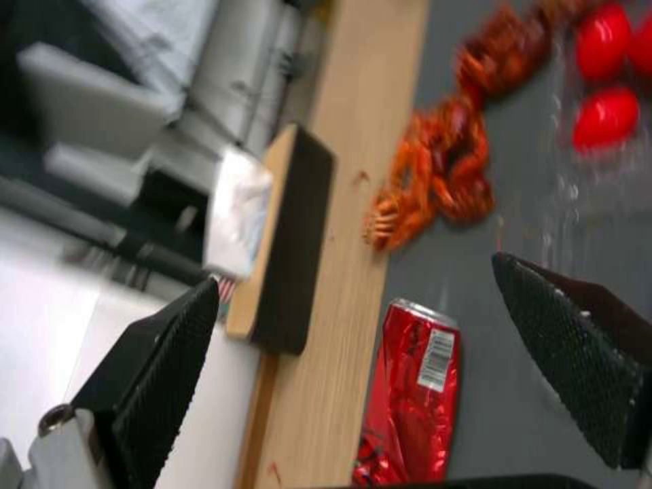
From the camera, how far is the can seen at (411, 400)? Reply in plain English.

About 10.1 inches from the camera.

Would you say the point at (549, 27) lies more than 20 inches from where the camera is?

no

Compute the depth of the point at (597, 99) in camera coordinates. Reply in plain English.

Its depth is about 8.5 inches.

depth from camera for the point at (605, 338)
Reply in plain English.

Roughly 2.9 inches.

